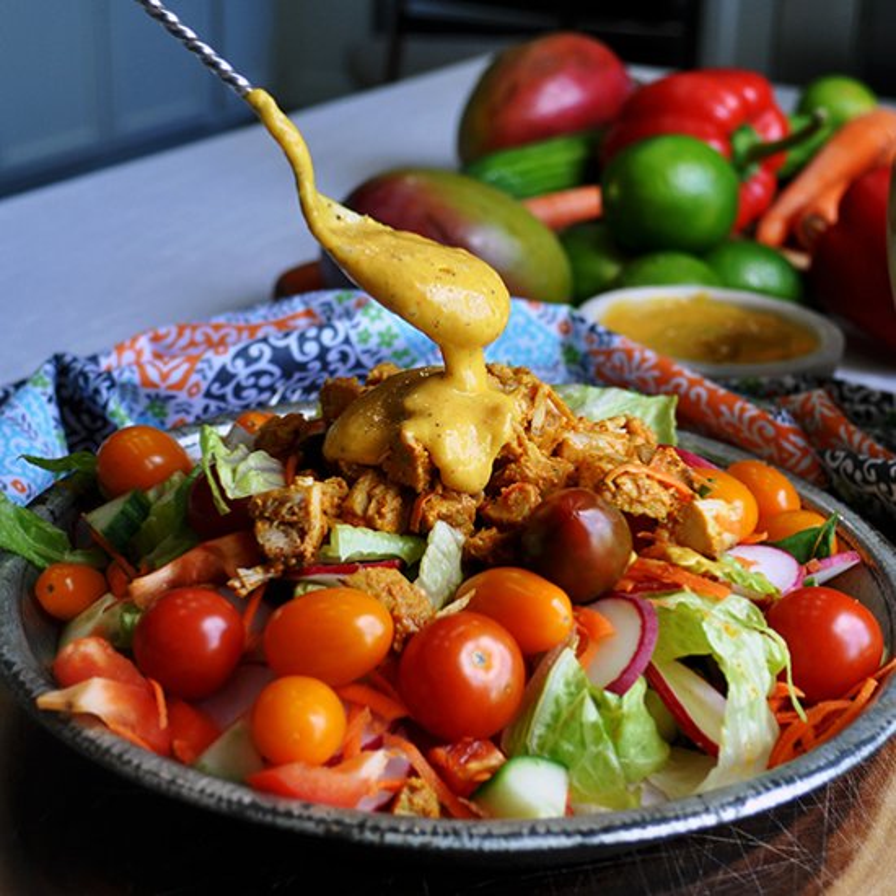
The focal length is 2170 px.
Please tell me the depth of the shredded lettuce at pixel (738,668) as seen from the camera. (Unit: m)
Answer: 0.584
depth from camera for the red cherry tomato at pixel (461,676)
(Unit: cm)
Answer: 55.2
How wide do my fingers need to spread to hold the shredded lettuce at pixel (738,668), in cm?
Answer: 3.5
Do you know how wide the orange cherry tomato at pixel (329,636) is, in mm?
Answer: 26
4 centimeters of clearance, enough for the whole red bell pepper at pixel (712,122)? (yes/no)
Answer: no
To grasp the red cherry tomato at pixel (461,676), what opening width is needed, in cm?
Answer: 3.2
